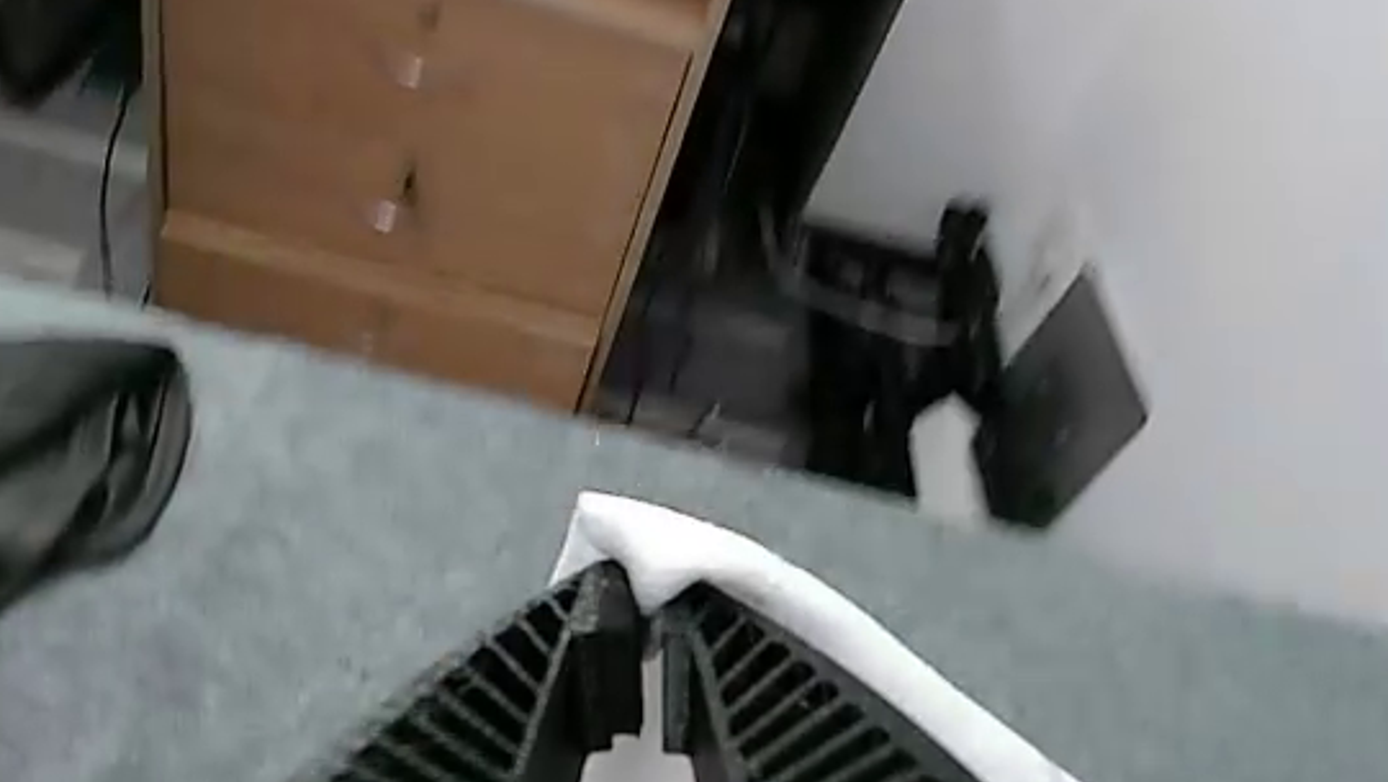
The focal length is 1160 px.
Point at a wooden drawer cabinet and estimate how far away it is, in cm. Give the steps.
Pixel: (386, 124)
Edges: (152, 99), (692, 99)
Size in pixels = 692 - 152 = 540 px
True size ≈ 52.6 cm
Depth = focal length × true size / size in pixels = 1160 × 52.6 / 540 = 113.0 cm
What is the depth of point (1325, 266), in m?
0.971
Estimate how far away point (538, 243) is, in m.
1.239
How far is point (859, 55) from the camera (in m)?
1.620
